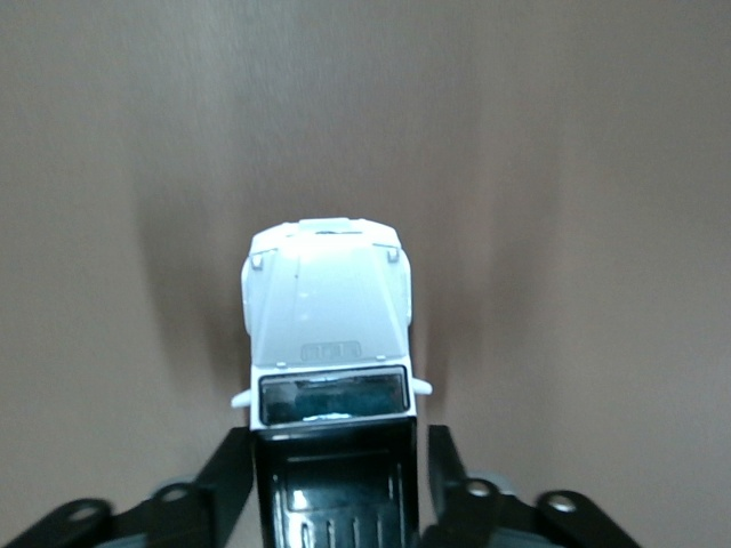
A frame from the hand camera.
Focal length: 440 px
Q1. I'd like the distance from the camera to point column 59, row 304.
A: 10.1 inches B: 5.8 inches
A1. B

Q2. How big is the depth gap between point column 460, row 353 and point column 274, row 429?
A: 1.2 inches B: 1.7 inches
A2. B

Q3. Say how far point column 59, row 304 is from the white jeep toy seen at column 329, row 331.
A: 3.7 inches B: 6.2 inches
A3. A

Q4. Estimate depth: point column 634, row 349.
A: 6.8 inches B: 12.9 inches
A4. A

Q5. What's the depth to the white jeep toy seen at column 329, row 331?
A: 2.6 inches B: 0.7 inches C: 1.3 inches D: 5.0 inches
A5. D

